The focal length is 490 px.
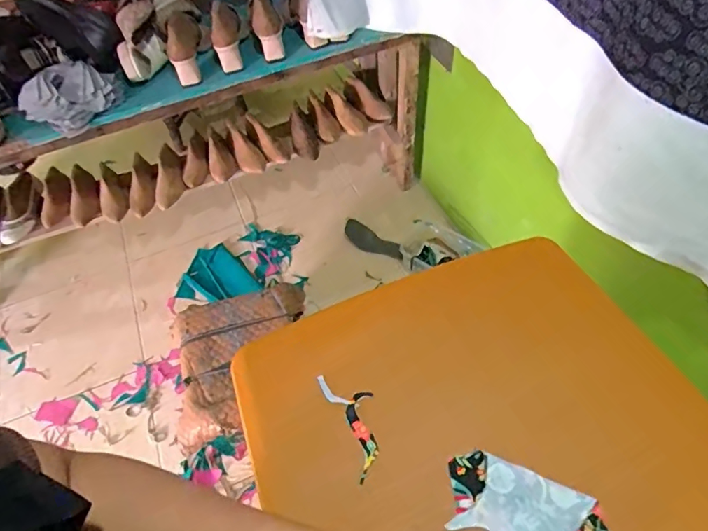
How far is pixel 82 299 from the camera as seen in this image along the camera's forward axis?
147.9 cm

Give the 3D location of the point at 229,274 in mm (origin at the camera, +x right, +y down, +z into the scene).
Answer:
(-394, 27, 1532)

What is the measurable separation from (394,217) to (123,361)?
909mm

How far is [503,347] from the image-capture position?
25.17 inches

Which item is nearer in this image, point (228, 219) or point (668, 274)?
point (668, 274)

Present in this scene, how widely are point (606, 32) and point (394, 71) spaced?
749 millimetres

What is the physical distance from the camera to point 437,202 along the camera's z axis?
5.036 feet

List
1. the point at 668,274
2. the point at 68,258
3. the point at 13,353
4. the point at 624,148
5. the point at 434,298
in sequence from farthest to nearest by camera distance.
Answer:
1. the point at 68,258
2. the point at 13,353
3. the point at 668,274
4. the point at 624,148
5. the point at 434,298

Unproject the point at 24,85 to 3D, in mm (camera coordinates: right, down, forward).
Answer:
(-705, -384, 1021)

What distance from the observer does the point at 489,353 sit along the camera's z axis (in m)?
0.641

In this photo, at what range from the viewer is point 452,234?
1433 millimetres

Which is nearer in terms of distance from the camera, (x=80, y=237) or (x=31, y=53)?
(x=31, y=53)

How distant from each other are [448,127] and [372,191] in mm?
355

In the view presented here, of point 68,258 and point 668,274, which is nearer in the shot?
point 668,274

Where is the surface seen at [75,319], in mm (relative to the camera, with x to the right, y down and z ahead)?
(-837, 161, 1454)

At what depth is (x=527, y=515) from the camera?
0.477 metres

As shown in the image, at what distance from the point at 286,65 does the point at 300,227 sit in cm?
58.5

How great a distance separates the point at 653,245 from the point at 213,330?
0.867 m

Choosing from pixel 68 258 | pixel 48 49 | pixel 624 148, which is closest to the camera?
pixel 624 148

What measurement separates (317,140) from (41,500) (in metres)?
1.326

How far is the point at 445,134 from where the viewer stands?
4.635 feet

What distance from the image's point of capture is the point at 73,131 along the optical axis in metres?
1.012

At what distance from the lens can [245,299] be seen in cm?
115.1
